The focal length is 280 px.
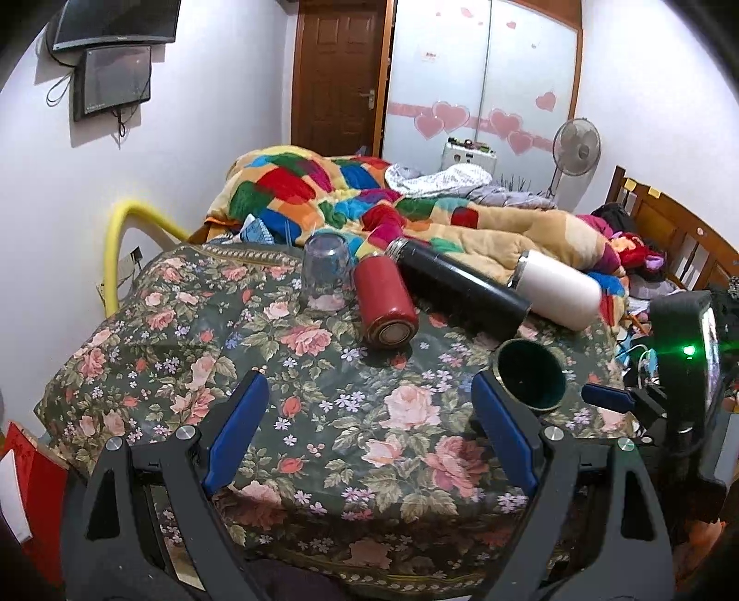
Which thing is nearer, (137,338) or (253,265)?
(137,338)

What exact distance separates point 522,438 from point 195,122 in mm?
1840

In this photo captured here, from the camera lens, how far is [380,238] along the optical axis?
0.63 meters

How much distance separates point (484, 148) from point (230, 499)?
2075 mm

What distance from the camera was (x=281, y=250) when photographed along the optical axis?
0.58 meters

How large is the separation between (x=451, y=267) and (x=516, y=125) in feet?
6.84

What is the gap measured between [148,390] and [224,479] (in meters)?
0.34

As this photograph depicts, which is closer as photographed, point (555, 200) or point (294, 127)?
point (555, 200)

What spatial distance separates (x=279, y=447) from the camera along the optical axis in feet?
0.73

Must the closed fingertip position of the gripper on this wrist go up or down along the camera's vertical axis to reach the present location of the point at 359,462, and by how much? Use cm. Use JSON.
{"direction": "down", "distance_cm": 10.8}

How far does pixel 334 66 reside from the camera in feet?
6.48

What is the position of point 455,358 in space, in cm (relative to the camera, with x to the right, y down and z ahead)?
(9.7, 6.9, 31.0)

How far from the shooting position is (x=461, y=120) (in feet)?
5.66

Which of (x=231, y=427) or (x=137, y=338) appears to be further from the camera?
(x=137, y=338)

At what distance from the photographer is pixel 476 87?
60.80 inches

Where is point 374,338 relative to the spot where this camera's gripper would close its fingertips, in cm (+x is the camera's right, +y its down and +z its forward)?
(0.4, 0.7, 16.4)

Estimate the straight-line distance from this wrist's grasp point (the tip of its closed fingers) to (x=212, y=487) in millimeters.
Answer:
88

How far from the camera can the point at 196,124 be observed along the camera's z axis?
1178 mm

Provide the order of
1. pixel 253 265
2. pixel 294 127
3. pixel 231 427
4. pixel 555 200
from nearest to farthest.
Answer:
pixel 231 427 → pixel 253 265 → pixel 555 200 → pixel 294 127

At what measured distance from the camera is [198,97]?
109.5cm

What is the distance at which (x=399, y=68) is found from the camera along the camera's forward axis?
1.54m

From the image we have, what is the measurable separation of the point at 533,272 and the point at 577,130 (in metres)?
1.70

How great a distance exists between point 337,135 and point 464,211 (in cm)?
216.7

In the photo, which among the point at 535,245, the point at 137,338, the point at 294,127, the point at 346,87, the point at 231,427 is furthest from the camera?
the point at 294,127

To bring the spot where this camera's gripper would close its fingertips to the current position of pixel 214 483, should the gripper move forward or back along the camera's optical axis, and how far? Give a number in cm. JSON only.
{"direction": "back", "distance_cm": 7.4}

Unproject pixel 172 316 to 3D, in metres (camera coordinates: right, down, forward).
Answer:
(-0.301, 0.029, 0.355)

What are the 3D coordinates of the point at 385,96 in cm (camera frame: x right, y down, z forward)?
(11.1, -144.6, 167.4)
